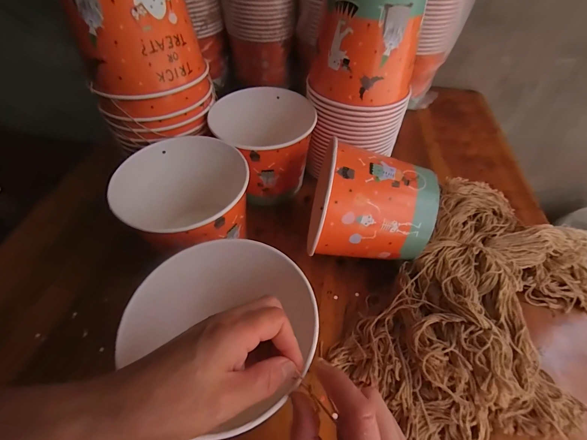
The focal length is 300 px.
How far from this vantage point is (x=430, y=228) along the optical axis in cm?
35.3

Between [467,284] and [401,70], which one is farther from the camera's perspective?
[401,70]

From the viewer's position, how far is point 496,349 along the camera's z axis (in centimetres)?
29.5

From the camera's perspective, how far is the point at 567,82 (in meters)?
0.739

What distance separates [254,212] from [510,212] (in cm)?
40.3

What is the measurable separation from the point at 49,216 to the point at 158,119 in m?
0.273

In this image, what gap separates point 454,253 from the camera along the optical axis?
0.381 m

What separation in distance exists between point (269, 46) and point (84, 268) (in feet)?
1.825

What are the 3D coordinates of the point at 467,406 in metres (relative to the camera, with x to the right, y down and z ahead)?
(0.169, 0.181, 0.288)

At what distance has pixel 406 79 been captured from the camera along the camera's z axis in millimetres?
429

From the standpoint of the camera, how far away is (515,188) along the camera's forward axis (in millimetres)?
539

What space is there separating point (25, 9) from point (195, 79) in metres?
0.985

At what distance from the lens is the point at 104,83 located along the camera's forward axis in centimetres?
37.0

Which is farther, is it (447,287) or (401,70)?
(401,70)

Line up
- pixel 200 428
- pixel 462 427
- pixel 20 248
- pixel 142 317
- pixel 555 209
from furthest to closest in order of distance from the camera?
pixel 555 209 → pixel 20 248 → pixel 462 427 → pixel 142 317 → pixel 200 428

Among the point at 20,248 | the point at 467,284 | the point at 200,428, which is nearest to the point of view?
the point at 200,428

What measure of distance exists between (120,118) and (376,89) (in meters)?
0.349

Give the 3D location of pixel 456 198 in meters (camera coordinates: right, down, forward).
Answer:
(0.241, -0.031, 0.437)

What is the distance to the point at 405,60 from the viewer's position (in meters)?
0.405

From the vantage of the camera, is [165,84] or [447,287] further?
[165,84]

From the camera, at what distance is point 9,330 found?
15.06 inches

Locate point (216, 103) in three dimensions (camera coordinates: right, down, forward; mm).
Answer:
(-119, -182, 459)

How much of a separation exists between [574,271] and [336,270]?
0.317 m
